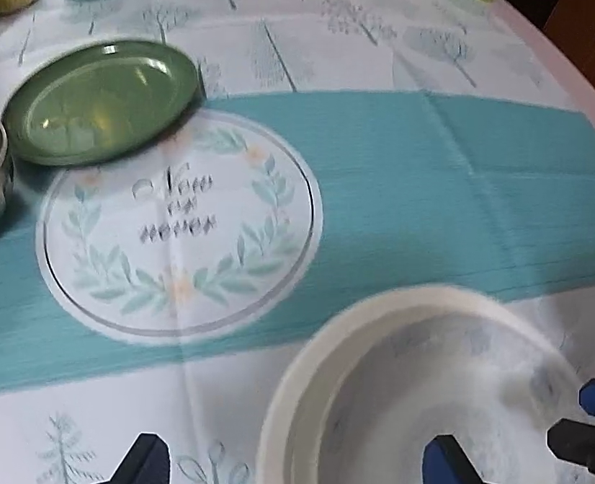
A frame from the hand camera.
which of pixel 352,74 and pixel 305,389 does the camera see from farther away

Pixel 352,74

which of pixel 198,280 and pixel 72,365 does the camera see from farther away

Pixel 198,280

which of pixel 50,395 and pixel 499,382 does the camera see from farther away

Pixel 499,382

